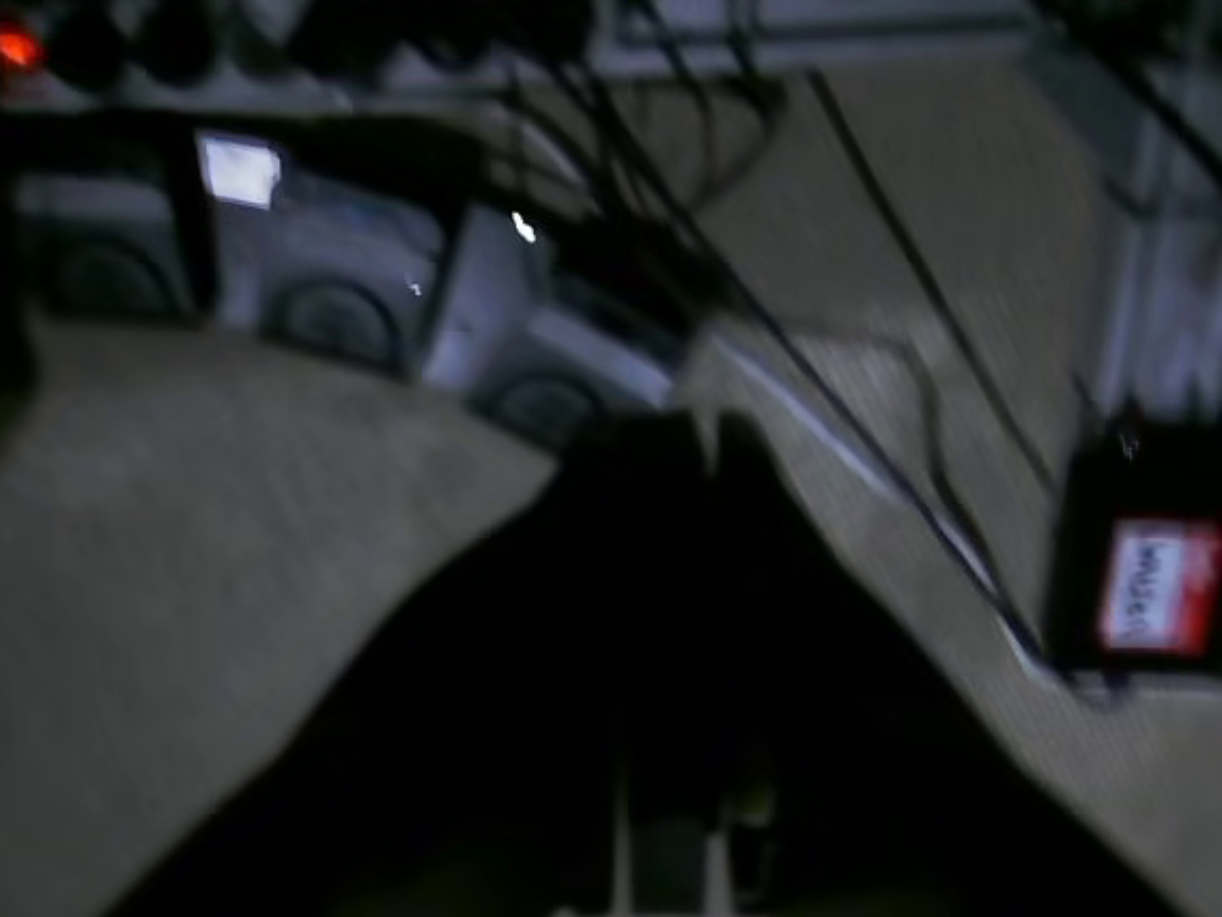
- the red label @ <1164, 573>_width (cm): 5.9
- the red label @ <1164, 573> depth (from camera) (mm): 603
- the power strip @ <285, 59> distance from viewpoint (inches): 19.5
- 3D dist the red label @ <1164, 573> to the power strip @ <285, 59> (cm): 48.9
